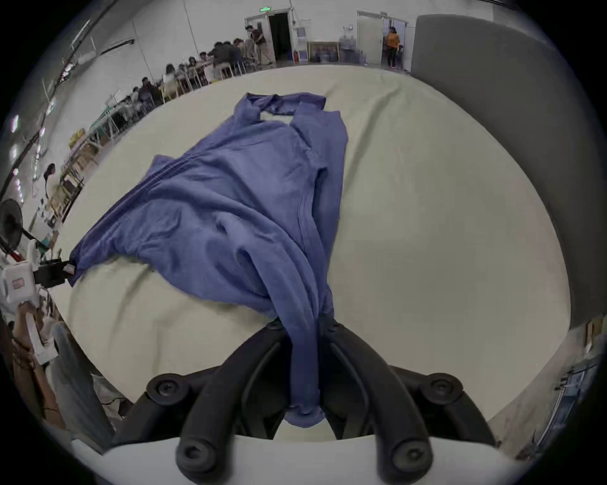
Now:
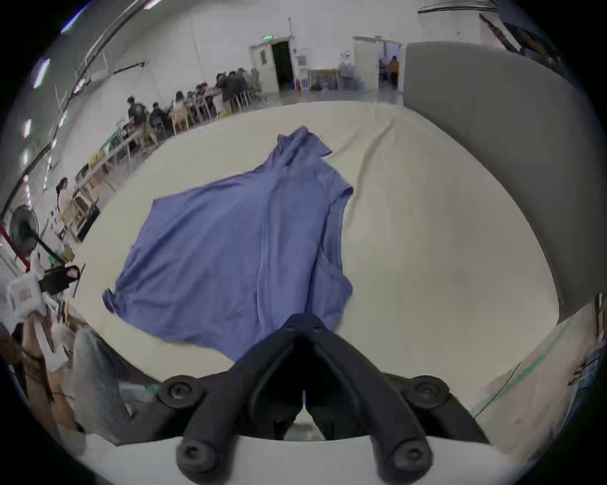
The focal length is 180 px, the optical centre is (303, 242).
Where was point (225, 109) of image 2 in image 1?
[217, 77]
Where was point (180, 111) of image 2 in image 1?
[170, 84]
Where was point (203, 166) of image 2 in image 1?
[178, 127]
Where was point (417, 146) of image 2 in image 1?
[431, 111]
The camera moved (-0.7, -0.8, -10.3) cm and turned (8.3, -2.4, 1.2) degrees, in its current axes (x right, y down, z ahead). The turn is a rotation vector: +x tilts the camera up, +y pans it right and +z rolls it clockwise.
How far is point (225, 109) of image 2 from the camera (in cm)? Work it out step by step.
In image 1: (217, 77)
Lens distortion: too large to triangulate
Estimated depth ~ 353.0 cm
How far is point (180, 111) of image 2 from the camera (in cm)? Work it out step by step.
In image 1: (170, 84)
Lens distortion: too large to triangulate
Estimated depth ~ 329.7 cm
